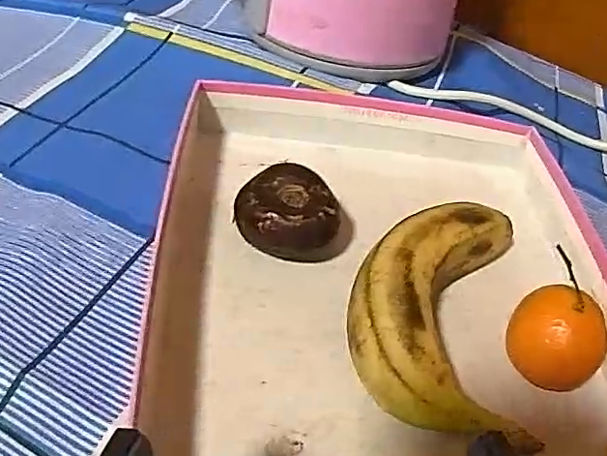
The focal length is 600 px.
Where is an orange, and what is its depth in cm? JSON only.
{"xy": [556, 335], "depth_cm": 20.3}
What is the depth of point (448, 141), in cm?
30.8
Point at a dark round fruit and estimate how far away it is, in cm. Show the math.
Pixel: (288, 212)
Endpoints: (251, 245), (331, 190)
Apparent size = √((331 − 251)² + (245 − 190)²) = 97 px
True size ≈ 4.0 cm
Depth = focal length × true size ÷ apparent size = 600 × 4.0 ÷ 97 = 24.7 cm
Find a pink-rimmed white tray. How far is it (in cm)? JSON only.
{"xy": [216, 207], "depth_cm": 26.0}
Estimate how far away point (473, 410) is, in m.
0.196
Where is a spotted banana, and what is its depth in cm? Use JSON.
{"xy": [409, 314], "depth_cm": 20.3}
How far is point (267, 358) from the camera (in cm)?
21.0
